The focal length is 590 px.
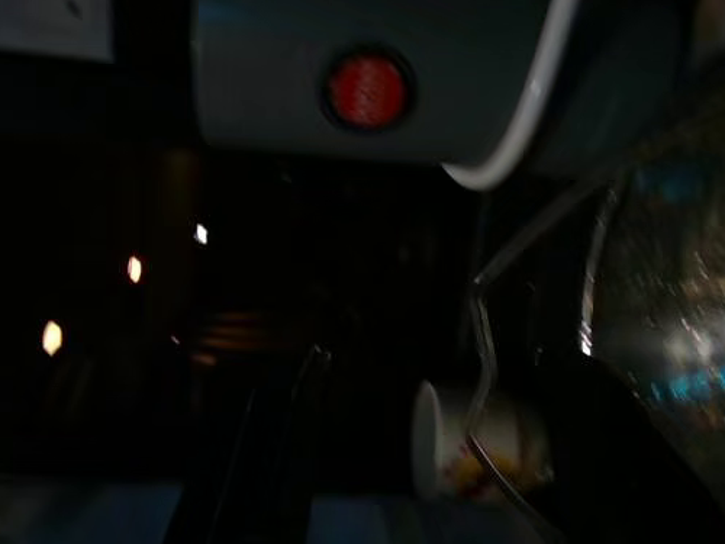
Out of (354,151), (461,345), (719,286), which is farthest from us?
(461,345)

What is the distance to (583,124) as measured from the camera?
315 mm

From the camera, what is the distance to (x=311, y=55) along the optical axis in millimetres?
284

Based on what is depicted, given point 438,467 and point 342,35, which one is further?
point 438,467

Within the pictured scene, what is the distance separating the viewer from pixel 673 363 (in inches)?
10.50

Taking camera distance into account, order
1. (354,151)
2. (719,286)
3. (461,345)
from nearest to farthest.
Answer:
1. (719,286)
2. (354,151)
3. (461,345)

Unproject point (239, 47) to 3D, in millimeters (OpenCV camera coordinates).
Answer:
(-57, -105, 281)

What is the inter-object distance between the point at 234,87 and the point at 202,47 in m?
0.022

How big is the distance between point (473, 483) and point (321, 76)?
284 mm

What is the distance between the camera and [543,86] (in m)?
0.291

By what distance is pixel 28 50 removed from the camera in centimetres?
40.3

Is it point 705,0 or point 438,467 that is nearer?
point 705,0

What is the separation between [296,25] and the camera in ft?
0.915

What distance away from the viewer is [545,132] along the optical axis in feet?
1.040

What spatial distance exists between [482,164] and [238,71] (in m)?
0.136

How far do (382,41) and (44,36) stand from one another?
0.252 metres

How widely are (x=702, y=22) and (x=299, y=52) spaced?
204 mm

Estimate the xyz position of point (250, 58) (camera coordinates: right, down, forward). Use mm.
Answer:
(-53, -100, 283)

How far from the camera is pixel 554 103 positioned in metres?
0.307

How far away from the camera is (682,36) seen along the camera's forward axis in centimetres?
30.5

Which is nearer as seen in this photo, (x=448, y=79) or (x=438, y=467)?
(x=448, y=79)

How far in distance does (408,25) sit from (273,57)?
0.066m

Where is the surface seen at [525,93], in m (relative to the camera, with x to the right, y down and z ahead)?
(0.081, -0.089, 0.294)
